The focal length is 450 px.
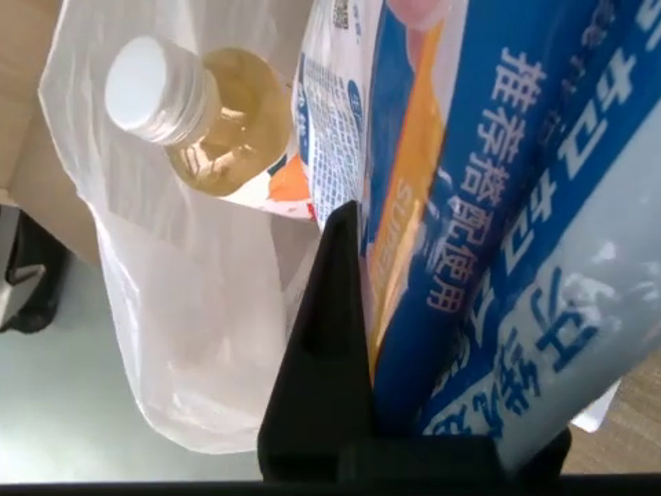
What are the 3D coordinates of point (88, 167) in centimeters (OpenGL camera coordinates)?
(-11.5, 3.8, -21.6)

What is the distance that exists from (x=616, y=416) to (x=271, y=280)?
0.21 meters

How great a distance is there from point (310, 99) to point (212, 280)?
146 millimetres

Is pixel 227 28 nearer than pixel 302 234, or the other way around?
pixel 227 28

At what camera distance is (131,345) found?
22.5 centimetres

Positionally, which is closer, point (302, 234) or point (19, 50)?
point (302, 234)

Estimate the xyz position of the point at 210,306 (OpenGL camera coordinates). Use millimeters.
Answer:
(-69, -34, -259)

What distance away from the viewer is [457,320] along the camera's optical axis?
7.3cm

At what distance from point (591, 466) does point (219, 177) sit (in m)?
0.23

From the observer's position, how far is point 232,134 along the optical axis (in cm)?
19.0

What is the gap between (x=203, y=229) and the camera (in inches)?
9.85

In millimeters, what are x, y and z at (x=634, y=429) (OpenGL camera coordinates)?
(148, -88, -214)

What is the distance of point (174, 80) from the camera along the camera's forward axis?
16.8cm

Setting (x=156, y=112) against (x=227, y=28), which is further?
(x=227, y=28)

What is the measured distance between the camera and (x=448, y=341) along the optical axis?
75 millimetres

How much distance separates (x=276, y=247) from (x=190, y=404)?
11.0 centimetres

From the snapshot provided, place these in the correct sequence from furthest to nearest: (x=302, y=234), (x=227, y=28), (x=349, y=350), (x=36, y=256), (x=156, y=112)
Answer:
1. (x=36, y=256)
2. (x=302, y=234)
3. (x=227, y=28)
4. (x=156, y=112)
5. (x=349, y=350)

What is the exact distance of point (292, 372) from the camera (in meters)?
0.09

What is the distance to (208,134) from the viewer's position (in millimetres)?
184

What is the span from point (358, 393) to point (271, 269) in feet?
0.73

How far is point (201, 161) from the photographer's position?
0.19 m

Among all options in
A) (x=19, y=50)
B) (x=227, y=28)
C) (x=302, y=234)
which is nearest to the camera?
(x=227, y=28)
